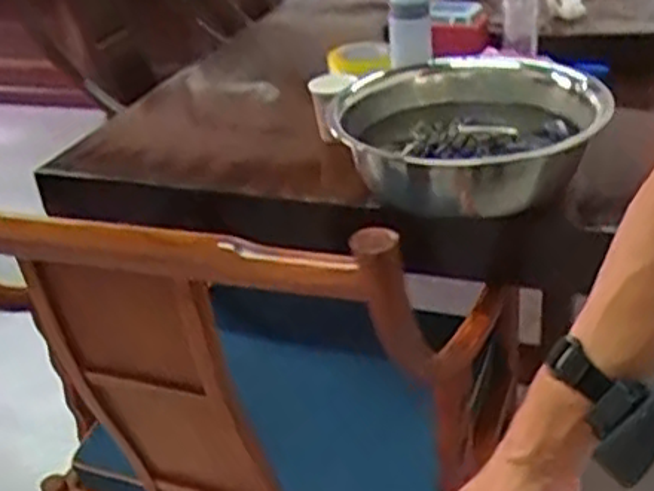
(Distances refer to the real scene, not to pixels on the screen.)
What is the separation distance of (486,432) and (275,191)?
0.490 m

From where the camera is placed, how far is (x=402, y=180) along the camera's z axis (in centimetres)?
102.9

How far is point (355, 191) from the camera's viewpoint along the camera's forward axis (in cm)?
120.9

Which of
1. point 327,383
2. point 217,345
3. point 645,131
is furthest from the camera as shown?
point 645,131

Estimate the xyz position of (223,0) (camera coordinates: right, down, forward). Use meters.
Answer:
(-0.285, -0.675, 2.305)

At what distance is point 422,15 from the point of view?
1.255m

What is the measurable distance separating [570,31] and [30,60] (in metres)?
1.288

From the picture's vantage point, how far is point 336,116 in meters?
1.102

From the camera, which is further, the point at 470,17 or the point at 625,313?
the point at 470,17

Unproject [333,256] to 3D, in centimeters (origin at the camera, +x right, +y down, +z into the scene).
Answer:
(0.5, 0.9, 65.3)

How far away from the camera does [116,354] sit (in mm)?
807

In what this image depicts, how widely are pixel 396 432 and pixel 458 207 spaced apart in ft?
1.179

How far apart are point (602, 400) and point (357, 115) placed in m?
0.684

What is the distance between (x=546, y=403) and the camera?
0.541 m

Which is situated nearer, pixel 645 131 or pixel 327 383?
pixel 327 383

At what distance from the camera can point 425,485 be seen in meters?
1.223

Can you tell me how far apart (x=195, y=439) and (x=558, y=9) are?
100.9cm

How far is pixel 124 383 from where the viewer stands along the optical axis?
0.854 meters

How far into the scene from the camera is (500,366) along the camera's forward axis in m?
1.250

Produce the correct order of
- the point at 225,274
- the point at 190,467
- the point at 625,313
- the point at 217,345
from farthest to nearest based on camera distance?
1. the point at 190,467
2. the point at 217,345
3. the point at 225,274
4. the point at 625,313

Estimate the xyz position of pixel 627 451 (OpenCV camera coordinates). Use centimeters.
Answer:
(18.0, 12.3, 50.0)

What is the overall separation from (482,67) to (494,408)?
1.626ft

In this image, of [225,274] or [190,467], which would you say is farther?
[190,467]
